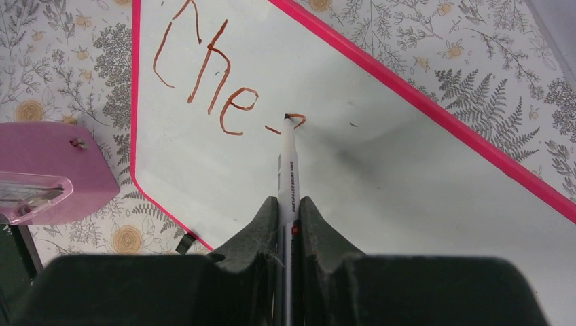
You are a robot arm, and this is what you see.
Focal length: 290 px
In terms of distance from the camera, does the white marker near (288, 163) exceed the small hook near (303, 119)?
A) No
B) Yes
A
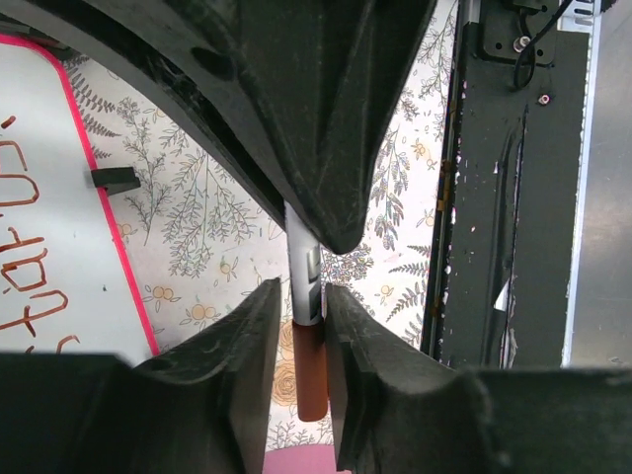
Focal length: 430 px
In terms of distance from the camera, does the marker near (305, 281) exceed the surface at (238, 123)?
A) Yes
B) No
A
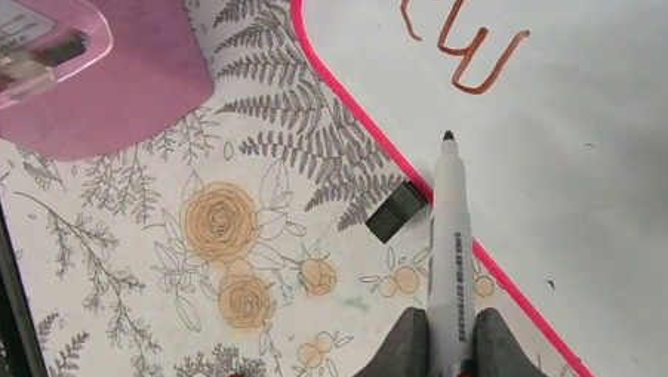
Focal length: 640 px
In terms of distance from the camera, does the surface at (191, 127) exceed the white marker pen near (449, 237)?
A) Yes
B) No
A
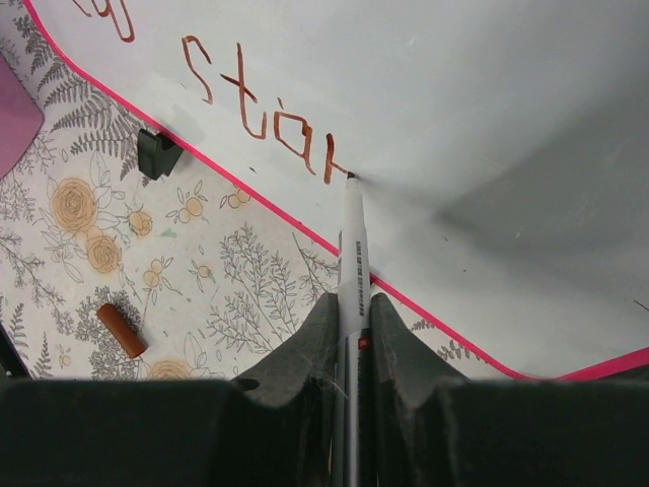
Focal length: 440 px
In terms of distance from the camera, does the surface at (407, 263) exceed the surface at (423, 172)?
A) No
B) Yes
B
